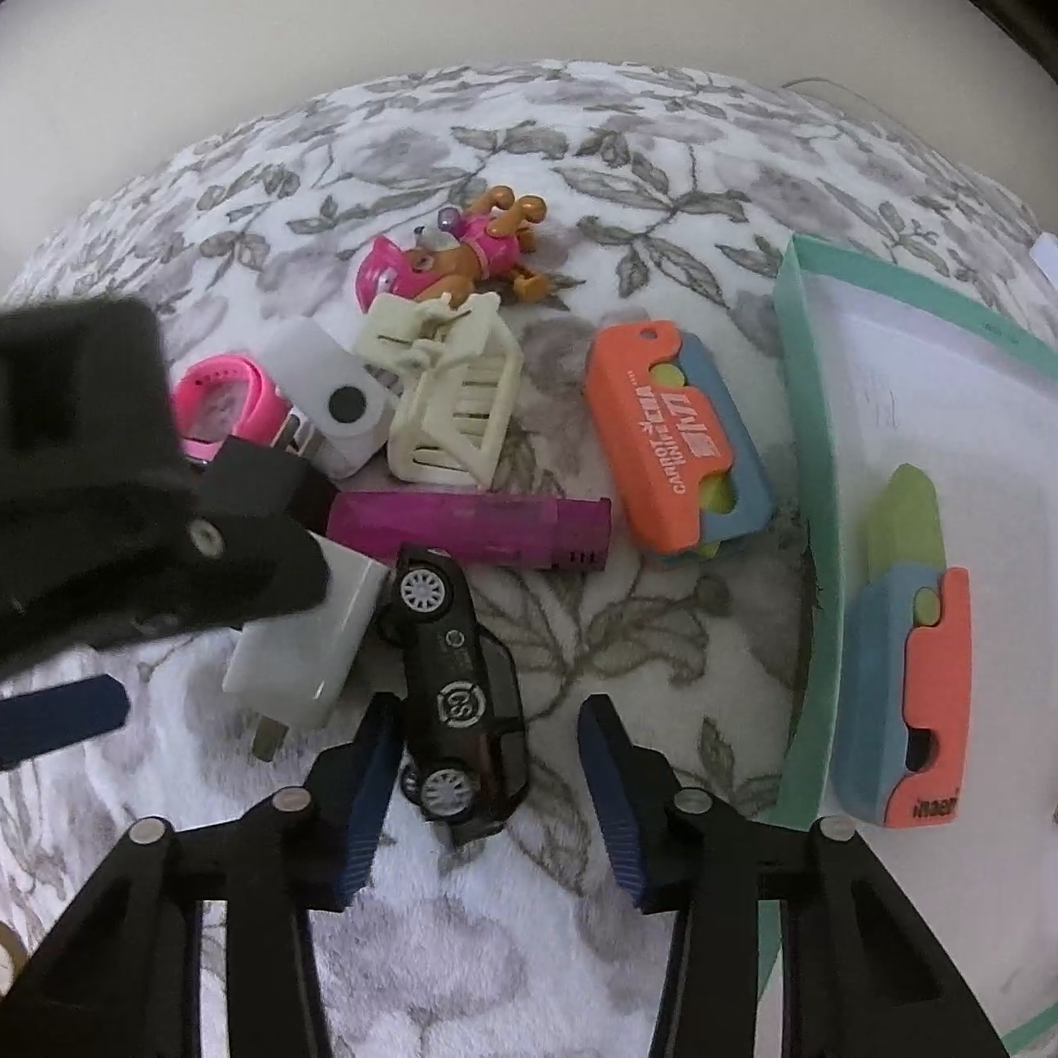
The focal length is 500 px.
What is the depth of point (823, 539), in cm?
10.1
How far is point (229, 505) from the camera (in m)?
0.12
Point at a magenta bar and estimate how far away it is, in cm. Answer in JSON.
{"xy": [478, 530], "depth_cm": 13.2}
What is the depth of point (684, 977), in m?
0.04
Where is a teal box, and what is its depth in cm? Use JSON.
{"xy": [811, 489], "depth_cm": 11.2}
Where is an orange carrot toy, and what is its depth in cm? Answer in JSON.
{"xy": [673, 440], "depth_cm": 11.6}
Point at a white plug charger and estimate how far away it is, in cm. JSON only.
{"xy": [307, 644], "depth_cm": 10.1}
